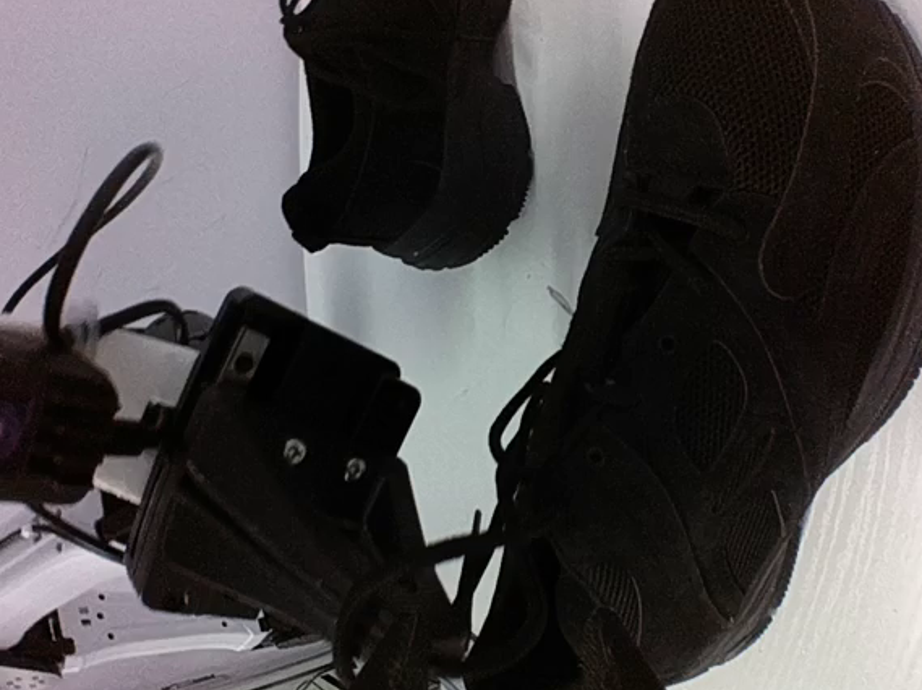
### Can you tell me the distance from the gripper's fingers to the shoe located at (418, 174) in m? A rough figure will do.
That's about 0.21 metres.

